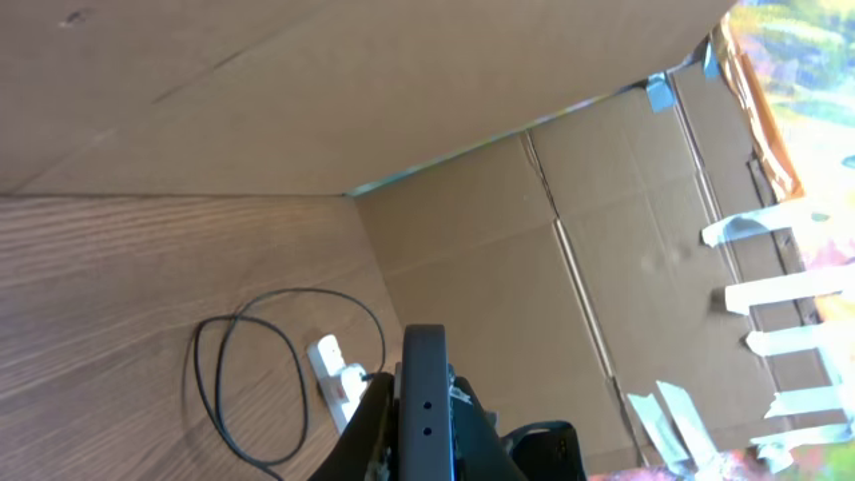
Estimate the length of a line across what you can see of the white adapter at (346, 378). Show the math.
True size ≈ 7.2 cm
Edge pixels: (321, 389), (364, 371)
Size in pixels = √((364 − 321)² + (389 − 371)²) = 47 px
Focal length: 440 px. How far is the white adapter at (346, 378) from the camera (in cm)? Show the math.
Depth = focal length × true size ÷ size in pixels = 440 × 7.2 ÷ 47 = 67.4 cm
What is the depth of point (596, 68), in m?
0.70
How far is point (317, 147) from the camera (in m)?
0.58
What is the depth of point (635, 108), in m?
0.91
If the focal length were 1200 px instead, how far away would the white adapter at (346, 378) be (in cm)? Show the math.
Depth = focal length × true size ÷ size in pixels = 1200 × 7.2 ÷ 47 = 183.8 cm
